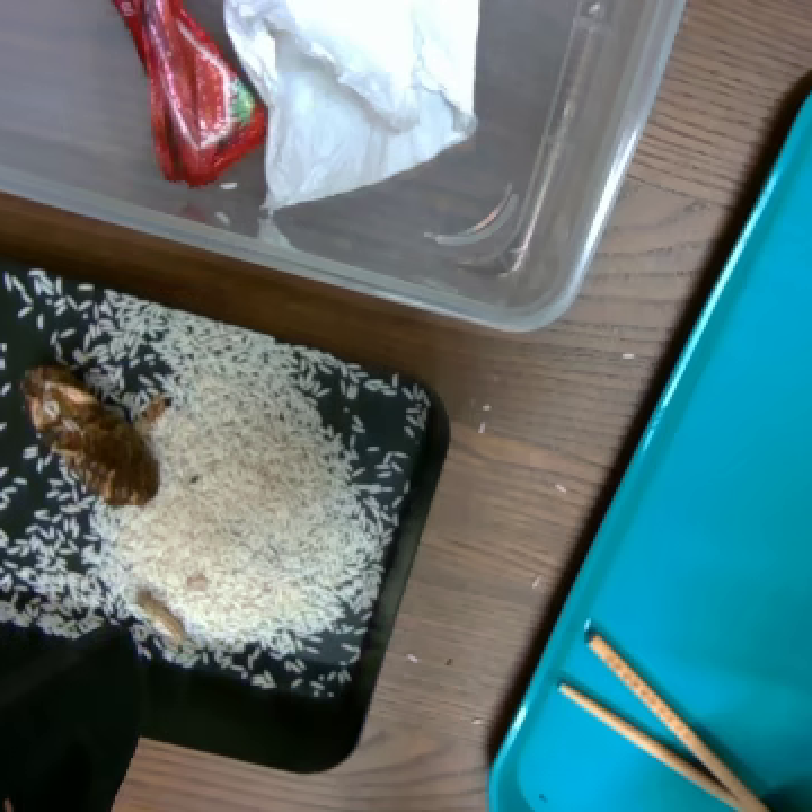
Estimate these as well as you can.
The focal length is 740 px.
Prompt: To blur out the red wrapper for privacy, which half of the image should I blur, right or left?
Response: left

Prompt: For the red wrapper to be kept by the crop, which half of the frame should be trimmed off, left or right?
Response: right

